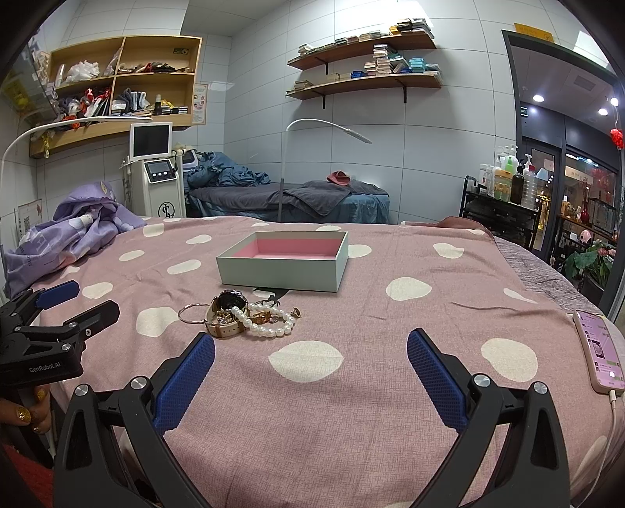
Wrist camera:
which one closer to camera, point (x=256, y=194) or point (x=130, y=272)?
Point (x=130, y=272) is in front.
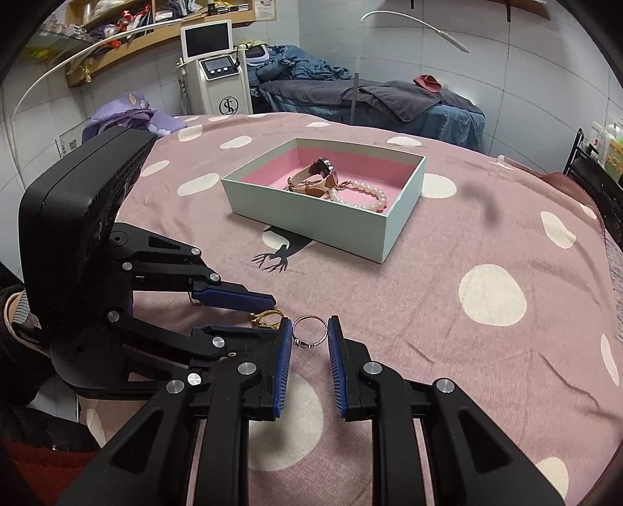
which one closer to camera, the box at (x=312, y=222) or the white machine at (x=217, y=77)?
The box is in front.
